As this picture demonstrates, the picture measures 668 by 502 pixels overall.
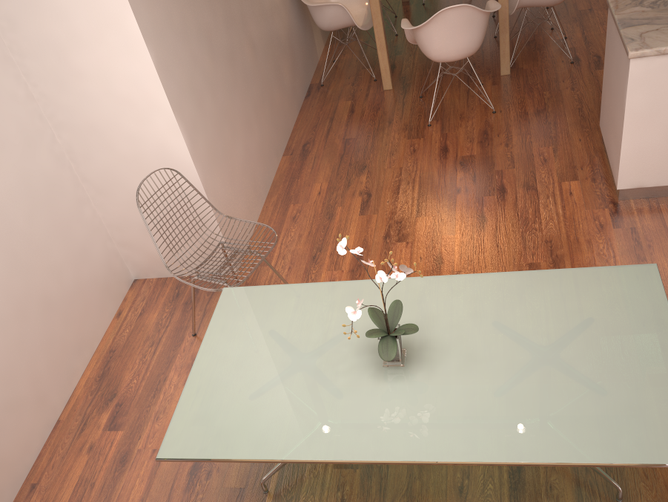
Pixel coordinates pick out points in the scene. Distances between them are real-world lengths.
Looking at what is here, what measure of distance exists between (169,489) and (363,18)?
4.25 m

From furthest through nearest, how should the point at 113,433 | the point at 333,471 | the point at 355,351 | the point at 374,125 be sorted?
the point at 374,125 → the point at 113,433 → the point at 333,471 → the point at 355,351

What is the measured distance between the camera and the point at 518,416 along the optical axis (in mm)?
2167

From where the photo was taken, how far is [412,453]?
7.02 feet

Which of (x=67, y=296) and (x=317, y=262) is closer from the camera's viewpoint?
(x=67, y=296)

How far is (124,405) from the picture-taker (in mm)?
3375

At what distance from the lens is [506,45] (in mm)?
5232

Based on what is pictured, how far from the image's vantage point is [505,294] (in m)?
2.64

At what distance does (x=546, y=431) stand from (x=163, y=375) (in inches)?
84.1

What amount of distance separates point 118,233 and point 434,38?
97.1 inches

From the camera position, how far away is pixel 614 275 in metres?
2.60

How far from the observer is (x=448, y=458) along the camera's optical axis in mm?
2094

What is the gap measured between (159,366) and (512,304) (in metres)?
1.97

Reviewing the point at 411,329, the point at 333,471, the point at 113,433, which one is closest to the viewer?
the point at 411,329

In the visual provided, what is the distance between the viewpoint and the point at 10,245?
320 cm

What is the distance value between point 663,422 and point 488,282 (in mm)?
896

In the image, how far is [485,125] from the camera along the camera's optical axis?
4827 millimetres

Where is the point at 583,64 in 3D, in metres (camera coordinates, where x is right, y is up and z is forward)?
(1.94, 1.44, 5.24)

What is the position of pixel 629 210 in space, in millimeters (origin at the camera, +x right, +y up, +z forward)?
(1693, 229, 3764)

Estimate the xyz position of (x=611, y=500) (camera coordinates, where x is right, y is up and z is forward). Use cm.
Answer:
(107, -96, 243)

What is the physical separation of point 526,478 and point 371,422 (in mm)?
789

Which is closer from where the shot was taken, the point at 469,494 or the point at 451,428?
the point at 451,428

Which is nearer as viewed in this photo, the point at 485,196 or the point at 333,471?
the point at 333,471
